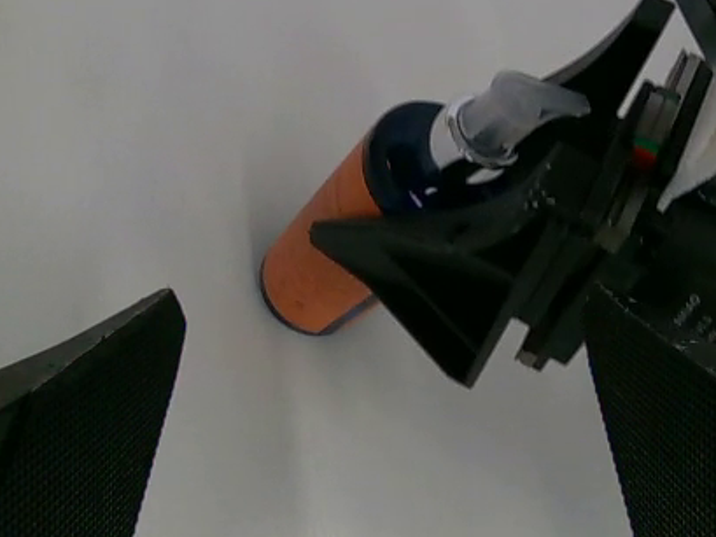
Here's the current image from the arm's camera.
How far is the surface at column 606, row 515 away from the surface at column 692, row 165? 10 in
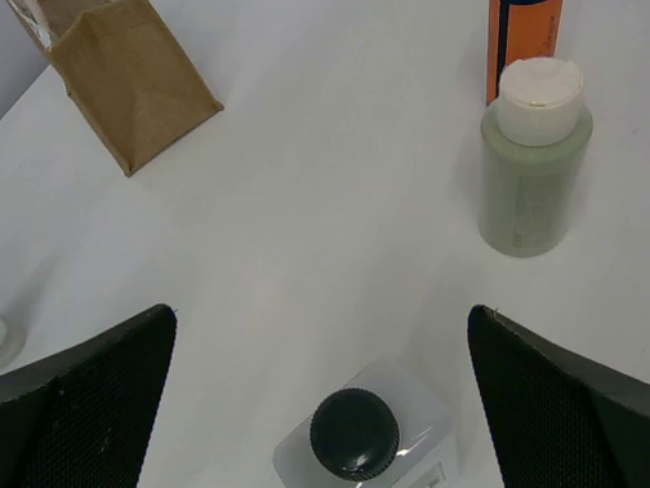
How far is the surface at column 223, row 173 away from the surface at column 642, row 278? 16 in
